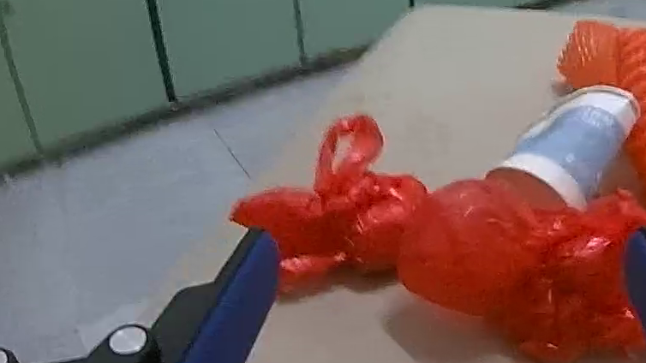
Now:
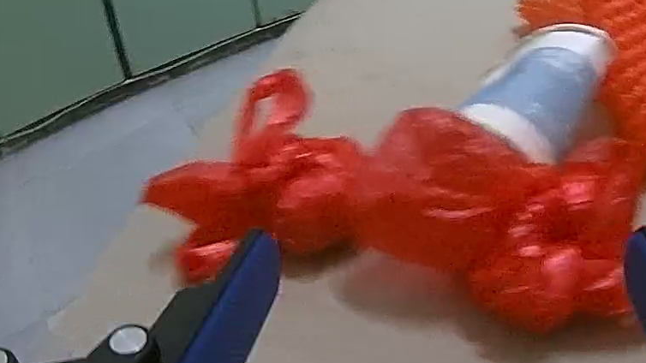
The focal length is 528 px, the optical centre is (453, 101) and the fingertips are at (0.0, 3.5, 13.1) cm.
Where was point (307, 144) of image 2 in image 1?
[378, 178]
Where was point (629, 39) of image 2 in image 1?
out of view
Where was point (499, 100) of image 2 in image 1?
[539, 151]
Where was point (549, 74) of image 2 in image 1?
[583, 129]
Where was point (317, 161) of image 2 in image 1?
[387, 194]
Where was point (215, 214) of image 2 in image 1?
[298, 234]
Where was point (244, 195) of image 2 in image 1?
[324, 219]
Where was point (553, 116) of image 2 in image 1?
[586, 166]
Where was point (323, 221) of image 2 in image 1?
[388, 245]
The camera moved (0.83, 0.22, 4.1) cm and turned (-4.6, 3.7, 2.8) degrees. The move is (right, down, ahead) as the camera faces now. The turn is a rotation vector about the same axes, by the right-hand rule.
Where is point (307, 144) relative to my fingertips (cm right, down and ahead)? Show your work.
In image 1: (378, 178)
Lens distortion: too large to triangulate
Estimated depth ≈ 20.1 cm
Right of the camera ≈ -5.7 cm
Down from the camera ≈ 1.7 cm
From the fingertips = (right, down, depth) − fingertips = (-5.7, 1.7, 20.1) − (0.0, 3.5, 13.1) = (-5.7, -1.8, 7.0) cm
Would the fingertips close on that exact spot? no
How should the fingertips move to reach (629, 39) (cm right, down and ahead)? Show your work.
In image 1: out of view, so can't triangulate
Estimated depth ≈ 24.1 cm
Right of the camera ≈ 8.4 cm
Down from the camera ≈ -2.9 cm
From the fingertips = (right, down, depth) − fingertips = (8.4, -2.9, 24.1) − (0.0, 3.5, 13.1) = (8.4, -6.4, 11.0) cm
Would the fingertips close on that exact spot? no
